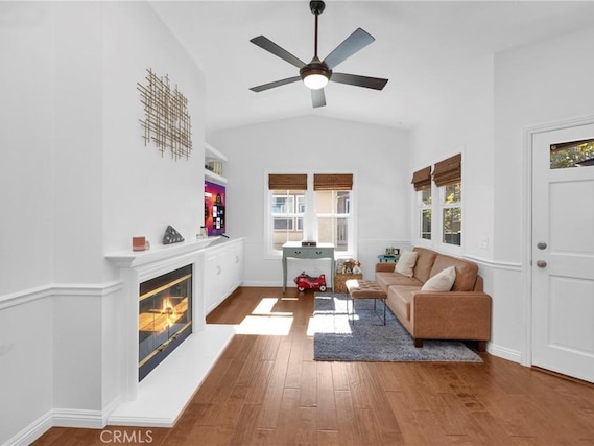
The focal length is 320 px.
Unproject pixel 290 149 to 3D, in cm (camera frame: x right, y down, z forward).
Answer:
(-11, -131, 571)

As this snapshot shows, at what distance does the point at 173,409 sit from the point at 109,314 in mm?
730

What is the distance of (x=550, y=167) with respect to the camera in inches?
105

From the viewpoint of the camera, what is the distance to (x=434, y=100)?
4.06 metres

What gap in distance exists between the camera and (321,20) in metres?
2.71

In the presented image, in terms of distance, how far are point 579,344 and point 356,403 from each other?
6.31 ft

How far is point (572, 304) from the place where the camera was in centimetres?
256

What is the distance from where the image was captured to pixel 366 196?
5645mm

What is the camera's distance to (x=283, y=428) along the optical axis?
192 centimetres

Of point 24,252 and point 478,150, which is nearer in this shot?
point 24,252

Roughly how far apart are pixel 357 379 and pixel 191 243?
5.96ft

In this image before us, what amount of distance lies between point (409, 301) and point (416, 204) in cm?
252

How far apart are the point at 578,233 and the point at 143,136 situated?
11.5 ft

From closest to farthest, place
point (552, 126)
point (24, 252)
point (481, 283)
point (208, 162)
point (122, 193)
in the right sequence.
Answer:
point (24, 252) → point (122, 193) → point (552, 126) → point (481, 283) → point (208, 162)

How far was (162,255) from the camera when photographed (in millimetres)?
2380

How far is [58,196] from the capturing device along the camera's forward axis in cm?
193

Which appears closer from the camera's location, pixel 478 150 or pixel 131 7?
pixel 131 7

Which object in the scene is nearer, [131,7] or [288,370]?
[131,7]

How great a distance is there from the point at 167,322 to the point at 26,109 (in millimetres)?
1841

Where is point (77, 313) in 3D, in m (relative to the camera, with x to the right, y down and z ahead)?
(-1.32, 0.55, 1.94)

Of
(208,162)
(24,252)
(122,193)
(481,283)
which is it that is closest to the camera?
(24,252)

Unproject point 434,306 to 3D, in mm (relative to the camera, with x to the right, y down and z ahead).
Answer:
(1325, 801, 3028)

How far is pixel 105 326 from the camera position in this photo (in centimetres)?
196
